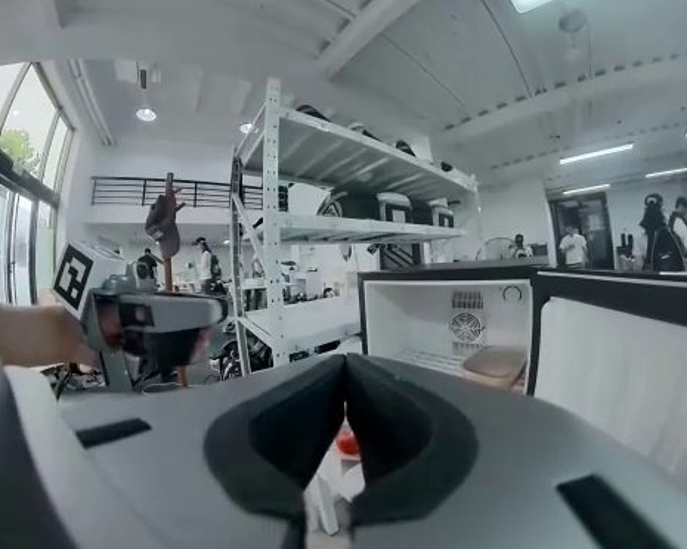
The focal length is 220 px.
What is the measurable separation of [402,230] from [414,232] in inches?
4.06

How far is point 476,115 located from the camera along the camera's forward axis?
203.7 centimetres

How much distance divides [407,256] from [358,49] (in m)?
4.163

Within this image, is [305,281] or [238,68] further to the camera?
[305,281]

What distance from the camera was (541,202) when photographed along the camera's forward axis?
11.801 ft

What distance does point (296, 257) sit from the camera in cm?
640.6

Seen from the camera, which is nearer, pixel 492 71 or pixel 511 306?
pixel 511 306

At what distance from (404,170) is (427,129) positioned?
159.1 centimetres

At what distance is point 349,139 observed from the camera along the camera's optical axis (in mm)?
904

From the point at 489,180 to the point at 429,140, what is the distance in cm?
248.0

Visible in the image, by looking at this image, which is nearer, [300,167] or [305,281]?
[300,167]

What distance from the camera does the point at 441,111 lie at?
2018 mm

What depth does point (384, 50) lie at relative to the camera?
48.03 inches

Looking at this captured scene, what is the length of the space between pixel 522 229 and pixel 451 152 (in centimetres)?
268.5

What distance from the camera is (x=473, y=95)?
1.673 m

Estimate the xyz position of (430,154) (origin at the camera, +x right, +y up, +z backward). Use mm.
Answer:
(1000, 1356, -2210)

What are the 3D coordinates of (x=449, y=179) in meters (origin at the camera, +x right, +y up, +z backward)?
(0.802, 0.702, -1.476)

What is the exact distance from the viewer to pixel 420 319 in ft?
2.219

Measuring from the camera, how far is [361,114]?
5.591ft

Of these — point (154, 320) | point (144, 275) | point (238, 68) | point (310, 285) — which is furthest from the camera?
point (310, 285)

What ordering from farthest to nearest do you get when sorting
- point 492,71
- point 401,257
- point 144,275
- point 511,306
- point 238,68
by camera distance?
point 401,257
point 492,71
point 238,68
point 511,306
point 144,275

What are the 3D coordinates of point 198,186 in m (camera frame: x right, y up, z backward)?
(-4.055, 2.351, -5.270)

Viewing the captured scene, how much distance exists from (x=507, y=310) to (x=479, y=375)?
0.199 meters
